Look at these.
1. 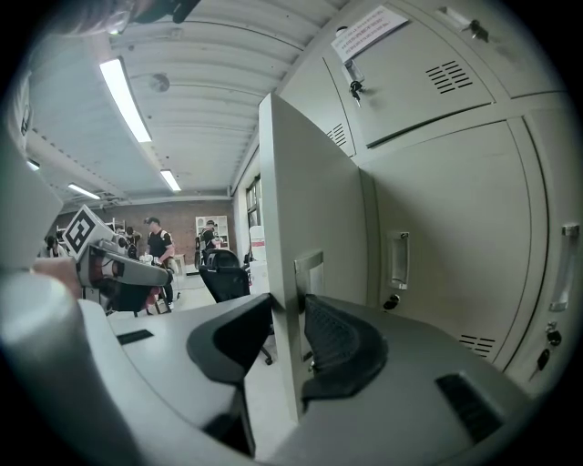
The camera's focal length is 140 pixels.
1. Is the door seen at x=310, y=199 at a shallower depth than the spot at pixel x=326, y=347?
No
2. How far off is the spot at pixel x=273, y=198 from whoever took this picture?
9.8 cm
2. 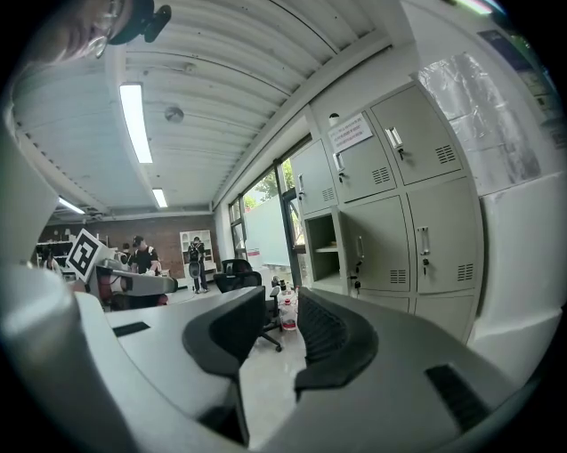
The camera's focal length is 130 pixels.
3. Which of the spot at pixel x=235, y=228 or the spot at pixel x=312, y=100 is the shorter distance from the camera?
The spot at pixel x=312, y=100
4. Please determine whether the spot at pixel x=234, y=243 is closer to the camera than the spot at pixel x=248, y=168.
No
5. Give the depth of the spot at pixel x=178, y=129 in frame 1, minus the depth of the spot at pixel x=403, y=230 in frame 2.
100.9 cm
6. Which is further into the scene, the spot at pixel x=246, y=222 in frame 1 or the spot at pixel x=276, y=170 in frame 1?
The spot at pixel x=246, y=222 in frame 1
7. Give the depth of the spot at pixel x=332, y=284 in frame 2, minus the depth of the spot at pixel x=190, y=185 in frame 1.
-288.8 cm
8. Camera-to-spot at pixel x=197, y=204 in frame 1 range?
409.3 cm
